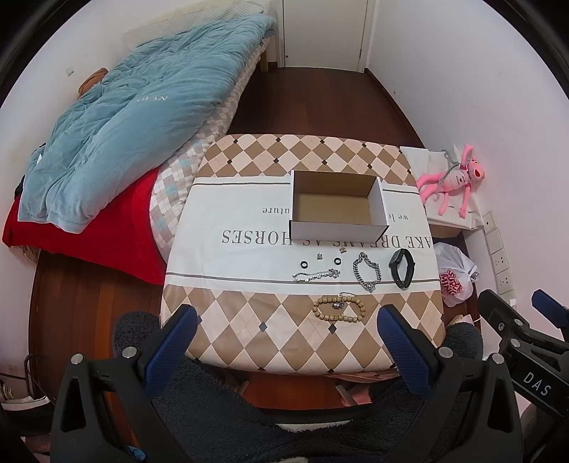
**Question:** Find the depth of the cloth-covered table near (x=249, y=332).
a. 35.3 cm
b. 23.0 cm
c. 54.1 cm
**Answer:** a

**Question:** I'm trying to figure out how much farther back point (x=462, y=260) is than point (x=233, y=328). Any idea?
a. 32.1 cm
b. 21.8 cm
**Answer:** a

**Question:** Is the open cardboard box near (x=336, y=206) or point (x=397, y=97) the nearer one?
a. point (x=397, y=97)
b. the open cardboard box near (x=336, y=206)
**Answer:** b

**Question:** How far away does point (x=431, y=89) sit from the point where this was shot?
a. 271.3 cm
b. 84.3 cm
c. 151.2 cm
d. 486.7 cm
**Answer:** b

**Question:** is point (x=169, y=226) nearer to camera compared to point (x=327, y=128)
a. Yes
b. No
**Answer:** a

**Question:** Along the viewing direction, how far away is point (x=221, y=218)?
a. 45.1 cm
b. 18.0 cm
c. 71.4 cm
d. 28.5 cm
**Answer:** a

